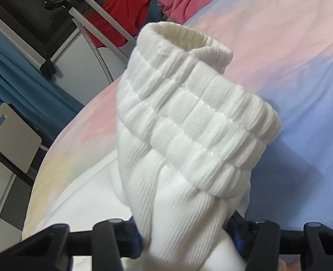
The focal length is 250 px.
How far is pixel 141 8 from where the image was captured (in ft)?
4.044

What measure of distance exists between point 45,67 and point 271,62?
1.739 meters

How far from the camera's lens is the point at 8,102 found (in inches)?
64.44

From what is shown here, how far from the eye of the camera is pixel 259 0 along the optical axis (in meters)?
0.375

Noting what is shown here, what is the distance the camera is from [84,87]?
1.789 metres

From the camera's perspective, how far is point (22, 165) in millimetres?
1219

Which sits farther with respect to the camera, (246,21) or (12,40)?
(12,40)

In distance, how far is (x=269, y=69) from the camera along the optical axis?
9.97 inches

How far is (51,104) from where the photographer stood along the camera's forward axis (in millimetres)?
1682

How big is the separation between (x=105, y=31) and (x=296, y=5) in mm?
1101

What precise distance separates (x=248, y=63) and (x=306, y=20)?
9.9 cm

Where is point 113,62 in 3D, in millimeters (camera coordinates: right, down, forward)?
(-377, -511, 1705)

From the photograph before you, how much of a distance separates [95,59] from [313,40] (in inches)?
65.92

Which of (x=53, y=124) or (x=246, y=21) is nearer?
(x=246, y=21)

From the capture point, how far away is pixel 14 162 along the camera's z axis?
1.172 metres

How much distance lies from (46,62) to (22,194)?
0.972 metres

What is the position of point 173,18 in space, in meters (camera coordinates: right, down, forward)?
(0.027, -0.589, 1.187)

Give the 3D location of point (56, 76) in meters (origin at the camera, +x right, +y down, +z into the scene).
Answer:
(-0.820, -0.439, 1.732)

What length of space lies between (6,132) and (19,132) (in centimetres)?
9.7

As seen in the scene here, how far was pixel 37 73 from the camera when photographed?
156.3 centimetres
